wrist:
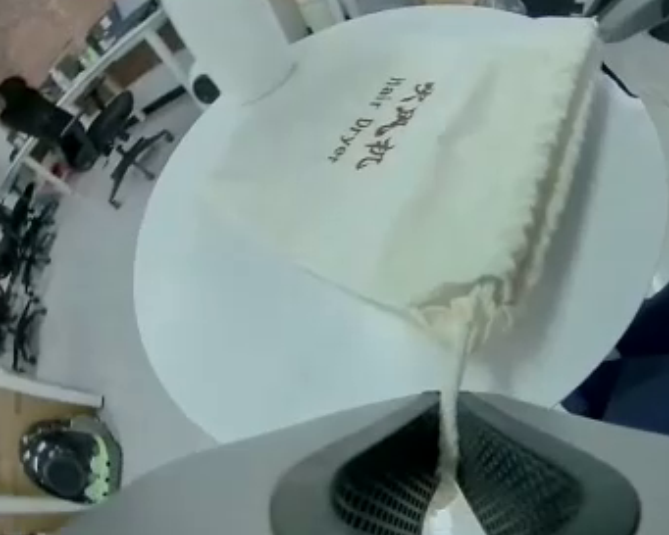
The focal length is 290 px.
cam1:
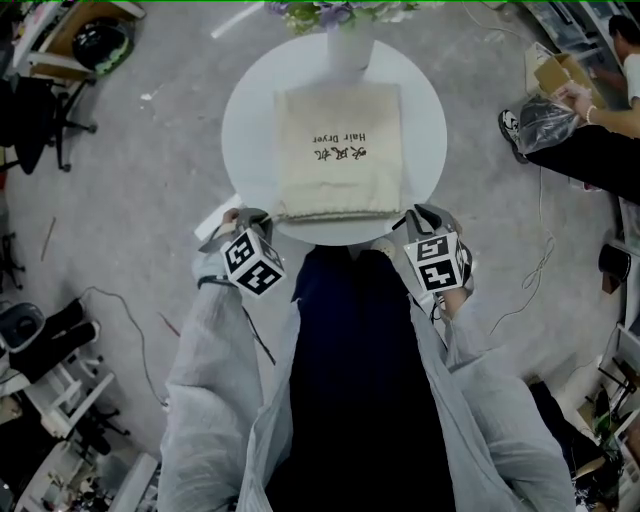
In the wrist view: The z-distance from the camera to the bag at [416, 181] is 17.7 cm.
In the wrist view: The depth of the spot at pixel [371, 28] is 31.9 cm.
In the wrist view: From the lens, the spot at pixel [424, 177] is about 17.4 cm away.
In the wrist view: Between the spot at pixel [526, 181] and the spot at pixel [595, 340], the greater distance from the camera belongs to the spot at pixel [526, 181].
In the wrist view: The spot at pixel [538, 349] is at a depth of 11.7 cm.
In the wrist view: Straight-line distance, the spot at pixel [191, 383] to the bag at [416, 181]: 20.8 cm.
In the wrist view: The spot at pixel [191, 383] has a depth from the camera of 21.3 cm.
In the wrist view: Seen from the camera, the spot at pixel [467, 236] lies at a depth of 14.1 cm.
